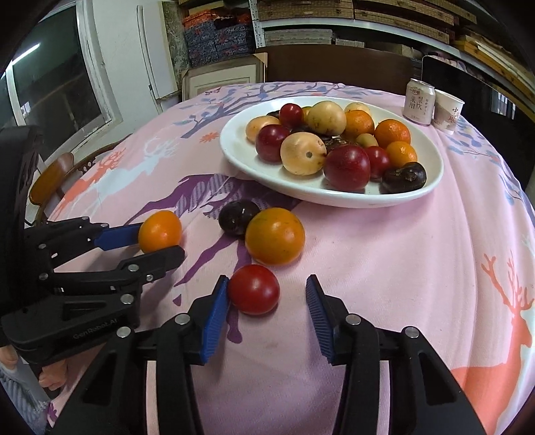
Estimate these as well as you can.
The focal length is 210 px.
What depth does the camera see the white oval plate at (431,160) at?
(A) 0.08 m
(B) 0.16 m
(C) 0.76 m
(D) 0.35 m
(B) 0.16 m

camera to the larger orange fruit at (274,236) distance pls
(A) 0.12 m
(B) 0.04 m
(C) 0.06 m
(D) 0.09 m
(A) 0.12 m

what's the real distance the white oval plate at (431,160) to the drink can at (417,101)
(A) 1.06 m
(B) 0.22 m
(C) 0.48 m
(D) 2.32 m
(B) 0.22 m

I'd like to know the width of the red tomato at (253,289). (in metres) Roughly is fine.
0.03 m.

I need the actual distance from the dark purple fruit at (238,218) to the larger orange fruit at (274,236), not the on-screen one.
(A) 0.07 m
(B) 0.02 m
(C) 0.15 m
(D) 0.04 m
(D) 0.04 m

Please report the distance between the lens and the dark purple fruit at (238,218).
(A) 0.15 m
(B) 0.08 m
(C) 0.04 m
(A) 0.15 m

